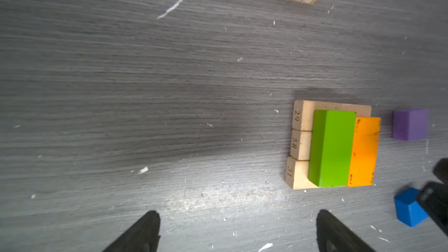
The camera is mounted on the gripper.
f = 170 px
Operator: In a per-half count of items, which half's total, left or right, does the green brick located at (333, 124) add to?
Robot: Right.
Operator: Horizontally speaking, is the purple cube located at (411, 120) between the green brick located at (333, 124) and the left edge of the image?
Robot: No.
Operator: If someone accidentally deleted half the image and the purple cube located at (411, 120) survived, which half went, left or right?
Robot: Left.
